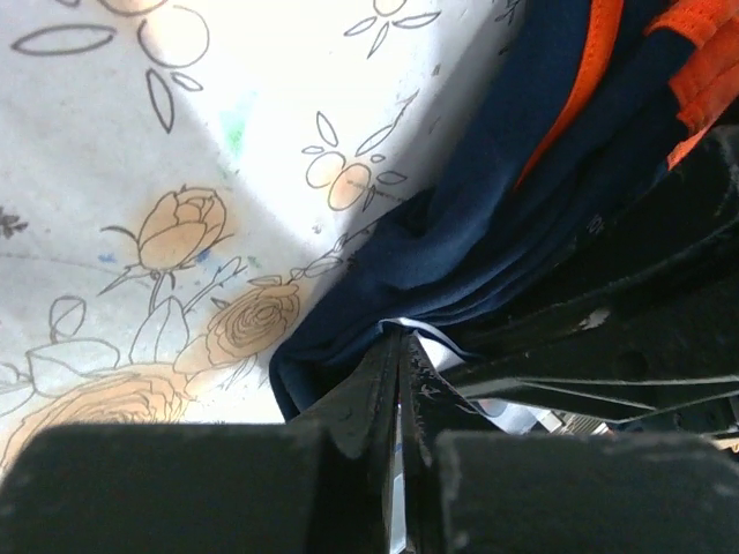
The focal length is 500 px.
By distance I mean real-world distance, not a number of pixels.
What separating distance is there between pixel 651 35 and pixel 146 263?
113mm

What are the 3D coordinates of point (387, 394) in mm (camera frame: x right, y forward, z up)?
(4, 96, -23)

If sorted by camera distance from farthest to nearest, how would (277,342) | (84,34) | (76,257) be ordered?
(277,342)
(76,257)
(84,34)

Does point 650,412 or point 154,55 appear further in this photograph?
point 650,412

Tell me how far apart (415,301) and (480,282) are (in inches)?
0.71

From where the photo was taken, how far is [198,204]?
0.094 m

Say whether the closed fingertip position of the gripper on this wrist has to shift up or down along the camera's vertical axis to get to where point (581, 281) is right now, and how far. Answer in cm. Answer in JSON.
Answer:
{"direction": "up", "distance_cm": 1.9}

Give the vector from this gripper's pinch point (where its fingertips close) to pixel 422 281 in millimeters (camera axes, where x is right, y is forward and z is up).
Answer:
(5, -23, 19)

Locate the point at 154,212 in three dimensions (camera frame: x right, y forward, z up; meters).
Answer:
(-0.037, 0.089, 0.011)

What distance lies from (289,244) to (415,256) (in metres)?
0.030

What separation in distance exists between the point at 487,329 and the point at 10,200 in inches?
4.72

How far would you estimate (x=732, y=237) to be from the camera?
10.1cm

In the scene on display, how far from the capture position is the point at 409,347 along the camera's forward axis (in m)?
0.128

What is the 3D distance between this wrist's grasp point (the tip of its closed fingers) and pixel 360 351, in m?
0.016

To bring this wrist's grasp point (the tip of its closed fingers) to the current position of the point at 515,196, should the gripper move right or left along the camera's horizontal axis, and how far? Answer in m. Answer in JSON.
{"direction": "right", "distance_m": 0.028}

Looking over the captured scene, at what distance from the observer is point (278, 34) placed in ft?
0.266

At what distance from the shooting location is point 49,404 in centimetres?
10.4

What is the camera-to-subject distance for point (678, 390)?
0.133m

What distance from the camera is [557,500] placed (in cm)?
3.0

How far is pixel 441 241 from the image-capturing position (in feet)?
0.387

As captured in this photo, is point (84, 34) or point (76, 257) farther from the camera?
point (76, 257)

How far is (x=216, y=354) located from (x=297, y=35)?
79 millimetres

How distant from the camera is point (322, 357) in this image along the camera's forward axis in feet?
0.456

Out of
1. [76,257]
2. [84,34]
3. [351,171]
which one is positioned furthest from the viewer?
[351,171]

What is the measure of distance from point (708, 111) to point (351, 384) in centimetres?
10.4

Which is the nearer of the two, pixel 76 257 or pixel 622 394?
pixel 76 257

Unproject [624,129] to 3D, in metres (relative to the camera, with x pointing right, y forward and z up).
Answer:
(0.060, 0.113, 0.035)
